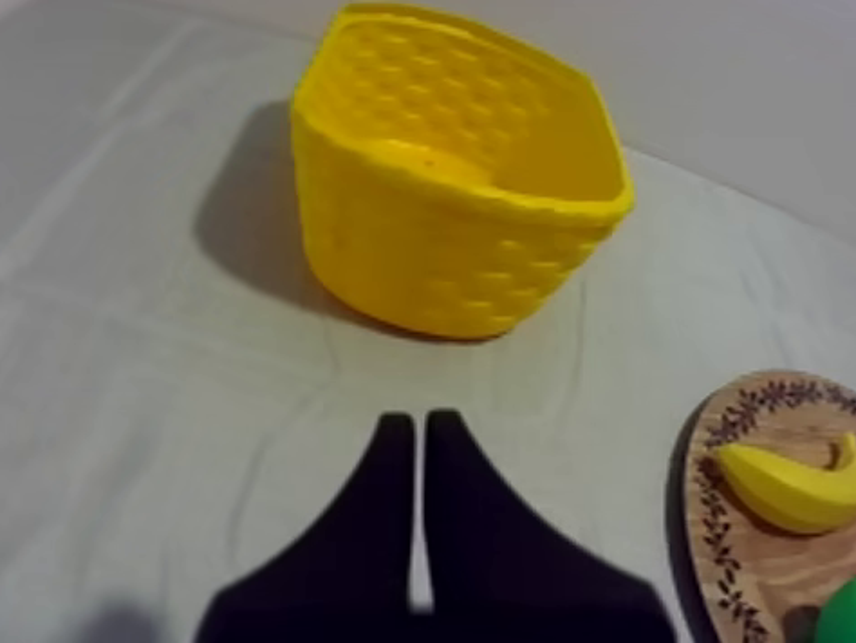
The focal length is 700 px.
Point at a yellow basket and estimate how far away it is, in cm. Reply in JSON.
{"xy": [466, 190], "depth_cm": 31.8}
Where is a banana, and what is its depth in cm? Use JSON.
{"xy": [804, 497], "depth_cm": 34.8}
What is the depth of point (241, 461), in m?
0.31
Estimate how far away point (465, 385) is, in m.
0.39
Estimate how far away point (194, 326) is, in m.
0.37
